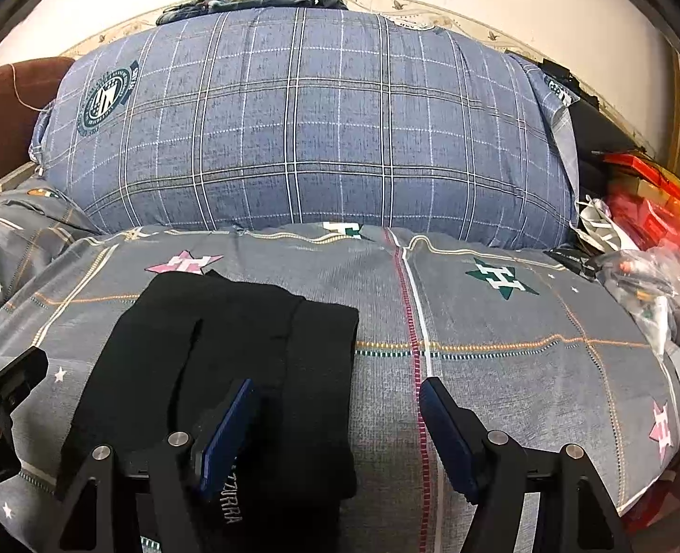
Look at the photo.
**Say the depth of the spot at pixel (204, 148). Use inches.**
15.9

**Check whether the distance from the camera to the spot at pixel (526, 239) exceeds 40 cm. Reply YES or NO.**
YES

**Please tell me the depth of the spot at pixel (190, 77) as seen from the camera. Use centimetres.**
36.7

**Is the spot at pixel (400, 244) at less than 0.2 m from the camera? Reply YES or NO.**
NO

